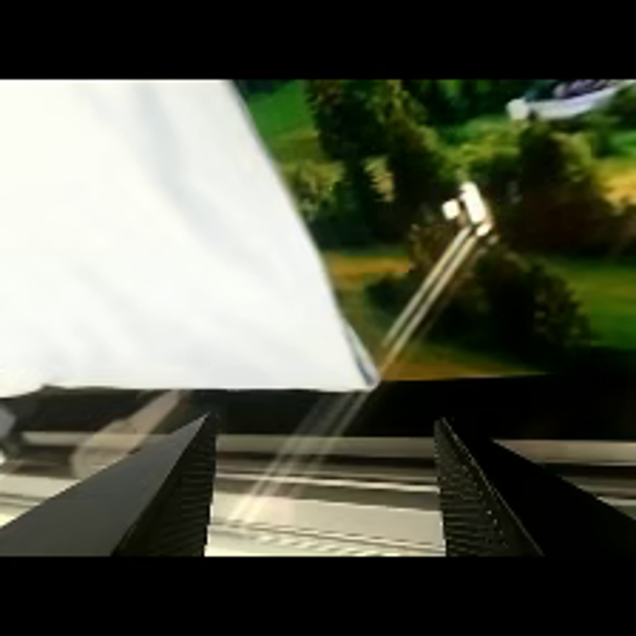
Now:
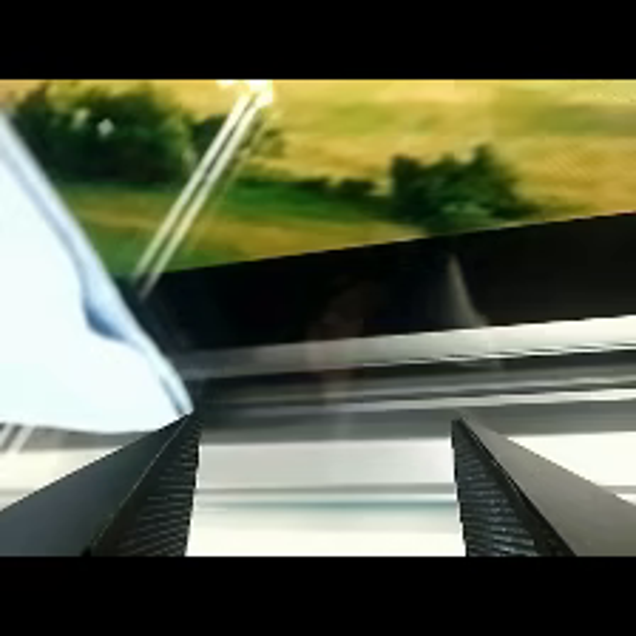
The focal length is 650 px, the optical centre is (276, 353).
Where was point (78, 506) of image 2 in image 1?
on the gripper
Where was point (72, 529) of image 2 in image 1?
on the gripper
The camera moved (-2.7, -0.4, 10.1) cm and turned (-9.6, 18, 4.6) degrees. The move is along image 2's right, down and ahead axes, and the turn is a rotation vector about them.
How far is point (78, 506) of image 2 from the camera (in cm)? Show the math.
Match in image 1: it moves with the camera, so can't triangulate
Depth ≈ 11.9 cm
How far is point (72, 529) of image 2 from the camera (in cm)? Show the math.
Match in image 1: it moves with the camera, so can't triangulate
Depth ≈ 11.5 cm
